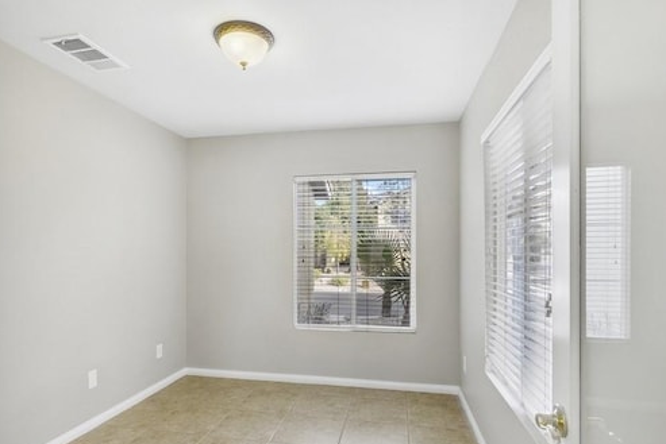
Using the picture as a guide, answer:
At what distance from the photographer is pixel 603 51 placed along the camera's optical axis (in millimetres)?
805

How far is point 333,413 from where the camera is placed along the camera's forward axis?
3020mm

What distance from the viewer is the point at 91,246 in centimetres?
279

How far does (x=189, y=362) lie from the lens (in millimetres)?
3963

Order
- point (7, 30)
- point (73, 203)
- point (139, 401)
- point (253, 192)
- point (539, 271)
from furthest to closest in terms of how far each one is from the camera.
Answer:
point (253, 192) > point (139, 401) > point (73, 203) > point (7, 30) > point (539, 271)

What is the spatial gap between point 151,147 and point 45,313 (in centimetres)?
177

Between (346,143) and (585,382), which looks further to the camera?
(346,143)

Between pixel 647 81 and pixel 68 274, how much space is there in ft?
10.2

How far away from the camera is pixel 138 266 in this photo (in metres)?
3.31

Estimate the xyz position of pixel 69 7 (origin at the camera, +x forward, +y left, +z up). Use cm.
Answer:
(188, 130, 105)

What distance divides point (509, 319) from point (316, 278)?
2107 millimetres

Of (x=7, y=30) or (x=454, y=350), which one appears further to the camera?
(x=454, y=350)

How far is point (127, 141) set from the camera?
3233mm

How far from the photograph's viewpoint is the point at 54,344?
2.42 m

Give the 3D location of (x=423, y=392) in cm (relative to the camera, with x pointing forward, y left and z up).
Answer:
(353, -85, -161)

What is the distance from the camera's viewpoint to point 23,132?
7.48 feet

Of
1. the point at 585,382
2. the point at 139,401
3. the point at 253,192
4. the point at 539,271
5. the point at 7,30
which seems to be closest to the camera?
the point at 585,382

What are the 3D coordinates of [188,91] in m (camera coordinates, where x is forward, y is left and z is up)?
(2.89, 1.10, 0.99)

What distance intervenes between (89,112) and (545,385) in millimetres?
3326

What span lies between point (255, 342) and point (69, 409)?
170 centimetres

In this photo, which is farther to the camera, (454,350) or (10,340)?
(454,350)

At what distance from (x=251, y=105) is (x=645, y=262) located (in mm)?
3004

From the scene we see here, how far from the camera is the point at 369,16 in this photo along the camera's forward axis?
79.1 inches
